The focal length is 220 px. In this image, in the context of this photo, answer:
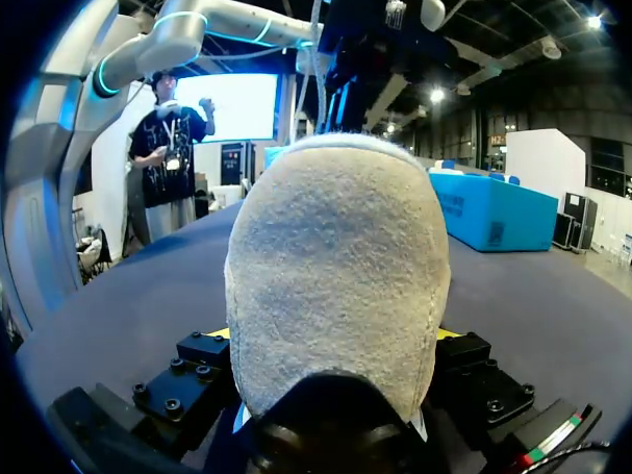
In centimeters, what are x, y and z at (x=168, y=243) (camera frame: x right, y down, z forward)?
(-29.1, 1.0, 35.9)

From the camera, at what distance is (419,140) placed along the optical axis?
6024mm

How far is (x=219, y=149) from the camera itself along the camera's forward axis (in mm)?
4458

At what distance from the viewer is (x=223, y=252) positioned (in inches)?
12.71

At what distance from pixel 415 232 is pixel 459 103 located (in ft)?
25.179

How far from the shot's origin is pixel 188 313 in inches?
6.72

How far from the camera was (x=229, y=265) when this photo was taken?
0.205 ft

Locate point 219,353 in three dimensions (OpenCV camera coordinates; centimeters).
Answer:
(-3.8, 4.4, 7.0)

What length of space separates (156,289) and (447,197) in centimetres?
57.4

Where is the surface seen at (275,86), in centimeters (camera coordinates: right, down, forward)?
(-39.1, -133.5, 160.6)

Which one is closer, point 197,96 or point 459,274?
point 459,274

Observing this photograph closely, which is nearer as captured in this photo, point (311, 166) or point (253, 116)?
point (311, 166)

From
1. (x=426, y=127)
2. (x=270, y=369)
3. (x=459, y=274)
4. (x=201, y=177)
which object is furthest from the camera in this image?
(x=426, y=127)

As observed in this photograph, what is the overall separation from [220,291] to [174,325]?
0.226ft

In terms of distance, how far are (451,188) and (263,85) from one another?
1850 mm

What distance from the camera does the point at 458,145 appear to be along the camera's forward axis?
520.3 centimetres

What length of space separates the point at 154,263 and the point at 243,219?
1.017ft

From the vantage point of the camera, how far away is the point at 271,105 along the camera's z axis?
1.657m

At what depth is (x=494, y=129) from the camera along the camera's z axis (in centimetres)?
408.8

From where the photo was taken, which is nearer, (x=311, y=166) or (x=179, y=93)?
(x=311, y=166)

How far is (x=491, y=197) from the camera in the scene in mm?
295

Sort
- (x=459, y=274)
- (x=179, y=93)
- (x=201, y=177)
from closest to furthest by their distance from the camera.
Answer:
(x=459, y=274) → (x=179, y=93) → (x=201, y=177)

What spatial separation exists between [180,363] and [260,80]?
2.112 m
